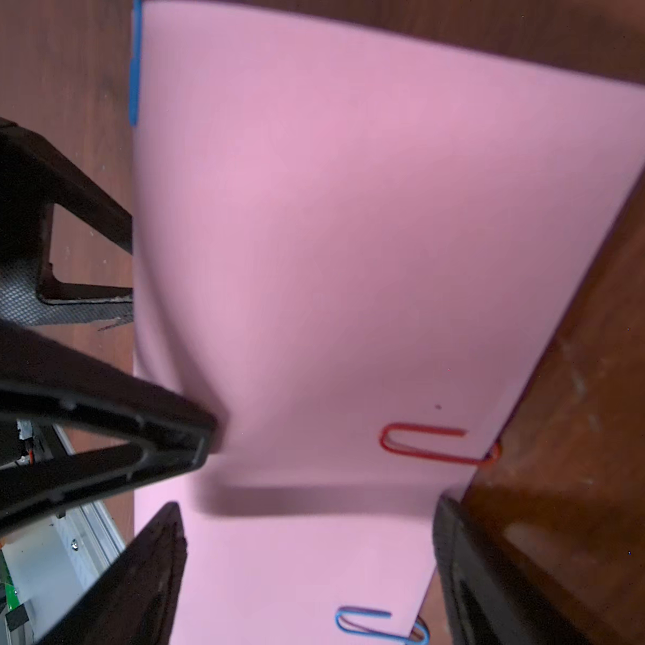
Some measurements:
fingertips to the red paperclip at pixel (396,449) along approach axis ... 0.3 inches.
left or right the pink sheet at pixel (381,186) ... Right.
